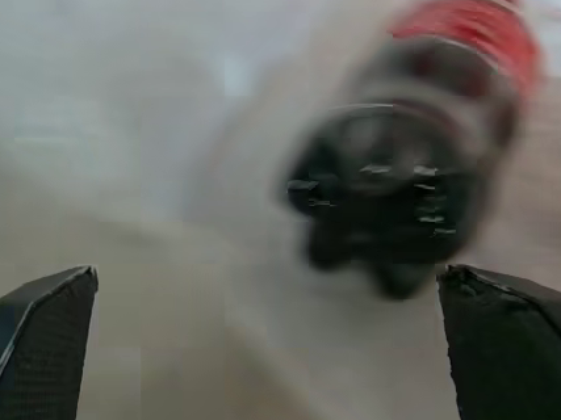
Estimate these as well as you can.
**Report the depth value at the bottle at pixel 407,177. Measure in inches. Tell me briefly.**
Approximately 4.6 in.

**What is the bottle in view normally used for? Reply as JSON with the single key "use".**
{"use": "holding a drink"}

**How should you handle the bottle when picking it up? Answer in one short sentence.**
Grip it around its sides firmly enough that it doesn't slip, but without crushing it.

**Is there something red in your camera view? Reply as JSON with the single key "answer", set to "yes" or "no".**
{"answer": "yes"}

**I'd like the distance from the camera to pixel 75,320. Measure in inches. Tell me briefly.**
Roughly 3.3 in from the viewpoint.

